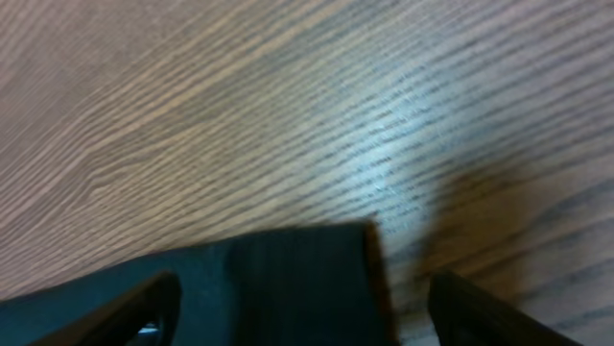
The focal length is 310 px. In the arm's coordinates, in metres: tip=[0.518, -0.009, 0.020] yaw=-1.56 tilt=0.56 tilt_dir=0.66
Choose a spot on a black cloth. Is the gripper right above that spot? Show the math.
Black cloth: pixel (275, 283)
Spot straight below the gripper: (328, 263)
Gap right in the picture: about -0.023 m
Gap up in the picture: about -0.010 m
Picture right, in the arm's axes = (cos(yaw), sin(yaw)) = (cos(-1.56), sin(-1.56)) = (0.011, -1.000)
Picture up, in the arm's axes = (-sin(yaw), cos(yaw)) = (1.000, 0.011)
Move = gap right * picture right + gap up * picture up = -0.023 * (0.011, -1.000) + (-0.010) * (1.000, 0.011) = (-0.010, 0.023) m
Target = tip + move = (0.518, -0.009) + (-0.010, 0.023) = (0.508, 0.014) m
Distance to move = sqrt((-0.010)^2 + 0.023^2) = 0.025 m
Lined up (within 0.02 m)? 0.025 >= 0.02, so no
